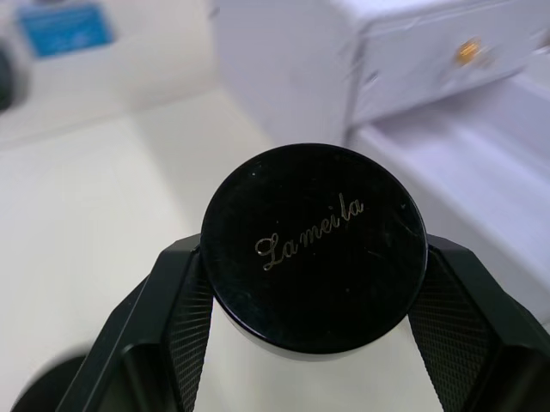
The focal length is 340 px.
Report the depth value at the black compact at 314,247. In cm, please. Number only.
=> 7.5
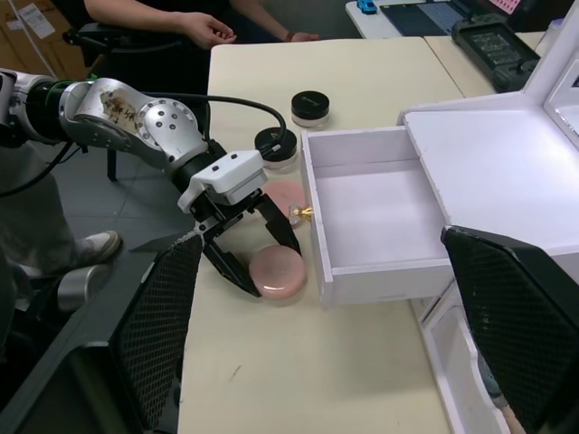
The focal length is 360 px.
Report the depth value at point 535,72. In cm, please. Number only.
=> 30.4
